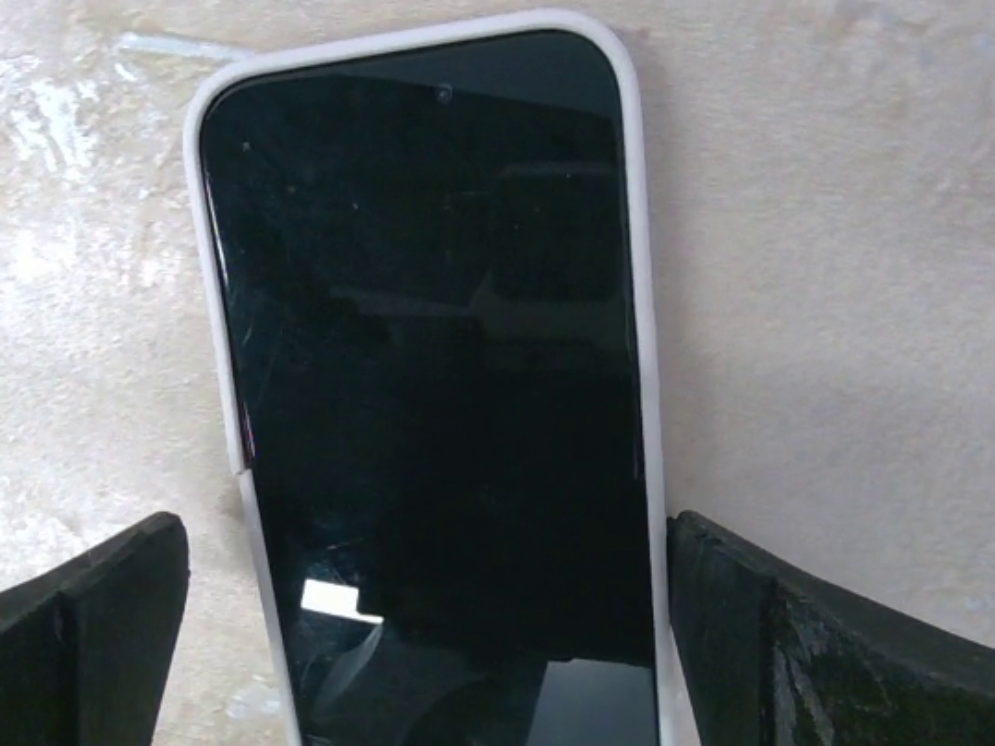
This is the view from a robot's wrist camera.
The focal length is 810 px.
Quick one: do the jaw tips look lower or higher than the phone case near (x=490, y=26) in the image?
lower

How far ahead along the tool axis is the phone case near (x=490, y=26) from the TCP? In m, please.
0.053 metres

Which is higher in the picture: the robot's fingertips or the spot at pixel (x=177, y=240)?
the spot at pixel (x=177, y=240)

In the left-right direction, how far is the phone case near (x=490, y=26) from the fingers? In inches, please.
right 0.4 inches

